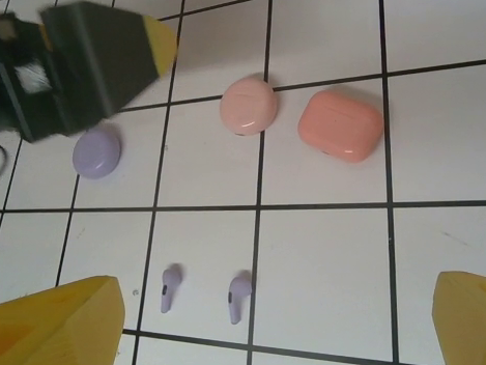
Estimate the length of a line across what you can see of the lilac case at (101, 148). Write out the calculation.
Actual span ≈ 4.9 cm
Edges: (78, 172), (115, 135)
Apparent span = √((115 - 78)² + (172 - 135)²) = 52 px
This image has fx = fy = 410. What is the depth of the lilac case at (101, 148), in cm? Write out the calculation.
Depth = focal length × actual span / apparent span = 410 × 4.9 / 52 = 38.6 cm
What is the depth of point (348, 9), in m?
0.34
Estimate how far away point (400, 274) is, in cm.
26.6
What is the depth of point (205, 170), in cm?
35.1
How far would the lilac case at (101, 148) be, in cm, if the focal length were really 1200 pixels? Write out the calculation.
Depth = focal length × actual span / apparent span = 1200 × 4.9 / 52 = 113.1 cm
